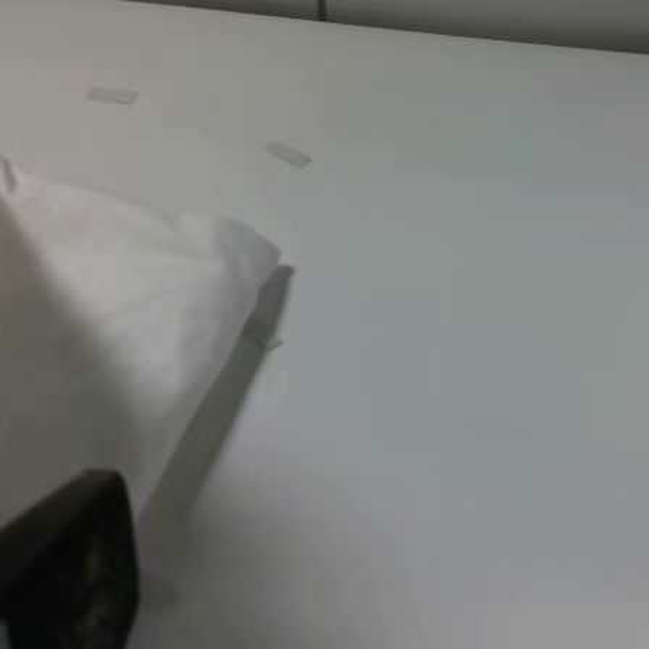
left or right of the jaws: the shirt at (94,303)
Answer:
left
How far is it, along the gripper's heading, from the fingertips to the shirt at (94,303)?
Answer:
11.7 inches
